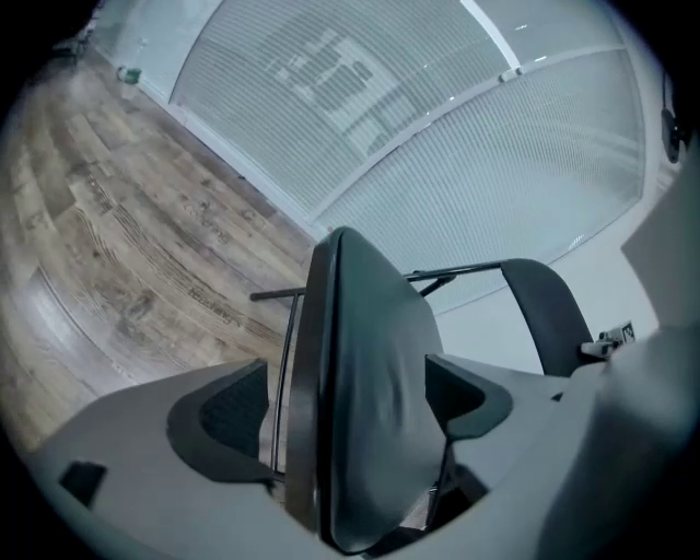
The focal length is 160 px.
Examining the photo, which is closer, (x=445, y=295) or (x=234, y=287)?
(x=234, y=287)

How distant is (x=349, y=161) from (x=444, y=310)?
119.4 cm

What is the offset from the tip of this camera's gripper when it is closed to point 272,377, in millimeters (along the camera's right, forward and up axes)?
(-241, 314, -243)

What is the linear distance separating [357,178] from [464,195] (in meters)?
0.496

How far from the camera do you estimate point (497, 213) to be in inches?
25.14

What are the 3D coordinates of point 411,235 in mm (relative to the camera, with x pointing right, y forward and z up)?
(314, 807, 225)

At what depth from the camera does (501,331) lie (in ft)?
2.903

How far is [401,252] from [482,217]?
464mm

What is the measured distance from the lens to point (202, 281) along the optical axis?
38.8 cm

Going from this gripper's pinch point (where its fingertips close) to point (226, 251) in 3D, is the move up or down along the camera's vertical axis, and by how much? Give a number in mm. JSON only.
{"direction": "up", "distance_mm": 150}

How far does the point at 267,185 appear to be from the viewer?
2.288 ft

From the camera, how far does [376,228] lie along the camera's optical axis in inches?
31.77

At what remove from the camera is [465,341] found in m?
1.047

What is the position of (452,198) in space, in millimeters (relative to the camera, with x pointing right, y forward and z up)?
(466, 645, 372)

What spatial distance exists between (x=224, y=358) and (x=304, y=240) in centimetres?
62.1

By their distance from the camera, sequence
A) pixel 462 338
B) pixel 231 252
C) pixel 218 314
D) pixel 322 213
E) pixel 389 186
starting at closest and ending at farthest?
1. pixel 218 314
2. pixel 231 252
3. pixel 389 186
4. pixel 322 213
5. pixel 462 338

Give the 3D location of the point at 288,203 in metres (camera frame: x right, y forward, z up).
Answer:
(-0.314, 0.756, 0.378)

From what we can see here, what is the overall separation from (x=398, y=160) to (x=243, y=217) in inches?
26.73

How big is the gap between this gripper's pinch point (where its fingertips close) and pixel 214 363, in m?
0.454

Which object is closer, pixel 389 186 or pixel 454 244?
pixel 389 186

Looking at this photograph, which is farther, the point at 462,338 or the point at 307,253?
the point at 462,338

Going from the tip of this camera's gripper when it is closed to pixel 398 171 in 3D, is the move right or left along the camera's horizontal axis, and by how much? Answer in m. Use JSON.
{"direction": "right", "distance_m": 0.194}

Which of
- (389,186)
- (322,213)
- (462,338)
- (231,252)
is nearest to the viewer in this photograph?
(231,252)

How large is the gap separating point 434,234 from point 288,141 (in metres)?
0.821

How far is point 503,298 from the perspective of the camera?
36.86 inches

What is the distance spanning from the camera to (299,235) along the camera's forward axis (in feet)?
2.604

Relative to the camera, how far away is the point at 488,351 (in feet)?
2.988
